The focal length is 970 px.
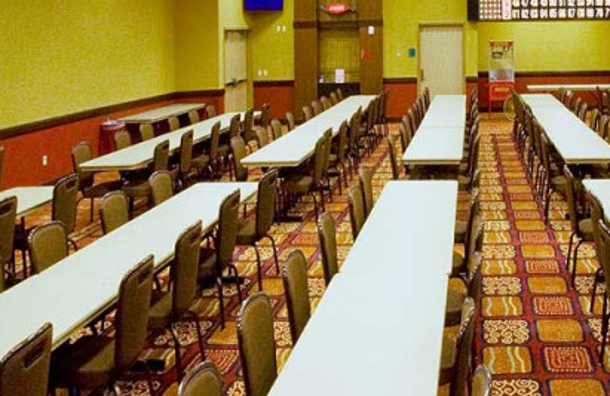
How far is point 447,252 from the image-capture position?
5428 mm

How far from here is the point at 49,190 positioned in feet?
26.6

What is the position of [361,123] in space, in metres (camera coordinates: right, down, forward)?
(0.89, -1.18, 15.79)

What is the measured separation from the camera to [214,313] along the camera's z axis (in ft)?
24.2

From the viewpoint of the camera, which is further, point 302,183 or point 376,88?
point 376,88

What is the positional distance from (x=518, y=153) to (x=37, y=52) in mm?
7836

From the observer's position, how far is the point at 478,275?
4.69 metres

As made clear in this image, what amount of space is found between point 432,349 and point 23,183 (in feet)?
33.6

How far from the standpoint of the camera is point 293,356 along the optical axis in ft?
11.9

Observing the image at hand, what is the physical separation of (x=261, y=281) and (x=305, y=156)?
2.19 m

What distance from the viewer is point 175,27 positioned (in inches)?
777

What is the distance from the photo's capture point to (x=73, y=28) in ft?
48.4

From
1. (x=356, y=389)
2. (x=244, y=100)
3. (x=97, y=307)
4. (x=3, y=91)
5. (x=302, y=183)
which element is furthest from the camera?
(x=244, y=100)

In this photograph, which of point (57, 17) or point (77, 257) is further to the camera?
point (57, 17)

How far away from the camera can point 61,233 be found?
6107 mm

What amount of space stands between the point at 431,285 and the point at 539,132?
7.44 meters

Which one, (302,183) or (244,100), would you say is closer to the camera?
(302,183)

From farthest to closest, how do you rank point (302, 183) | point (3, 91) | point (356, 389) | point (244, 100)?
point (244, 100) > point (3, 91) > point (302, 183) > point (356, 389)

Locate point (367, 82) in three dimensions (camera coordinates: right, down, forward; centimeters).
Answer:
(142, -265, 2290)

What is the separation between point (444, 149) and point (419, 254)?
5.03m

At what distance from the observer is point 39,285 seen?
4938 mm

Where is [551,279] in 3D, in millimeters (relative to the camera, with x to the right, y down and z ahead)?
(2041, 683, 8203)

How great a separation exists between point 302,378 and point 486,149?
46.3ft
